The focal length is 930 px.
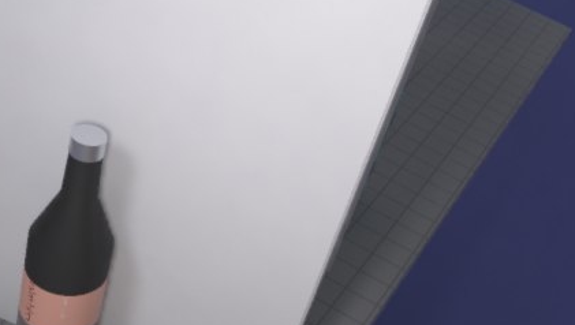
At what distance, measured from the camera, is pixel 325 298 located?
1.140 meters

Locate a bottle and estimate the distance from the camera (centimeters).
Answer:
[64,279], 81.2 centimeters

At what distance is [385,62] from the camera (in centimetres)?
70.9

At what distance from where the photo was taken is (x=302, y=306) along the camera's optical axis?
2.803 ft

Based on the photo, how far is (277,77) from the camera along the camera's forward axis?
2.432 feet

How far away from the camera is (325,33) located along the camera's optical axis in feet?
2.333

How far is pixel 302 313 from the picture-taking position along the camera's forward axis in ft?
2.817

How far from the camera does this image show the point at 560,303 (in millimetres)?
2465

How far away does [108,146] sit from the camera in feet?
2.703

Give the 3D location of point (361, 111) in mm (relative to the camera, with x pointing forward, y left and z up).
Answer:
(736, -58, 40)

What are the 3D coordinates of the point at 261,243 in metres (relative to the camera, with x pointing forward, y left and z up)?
(0.831, 0.023, -0.073)
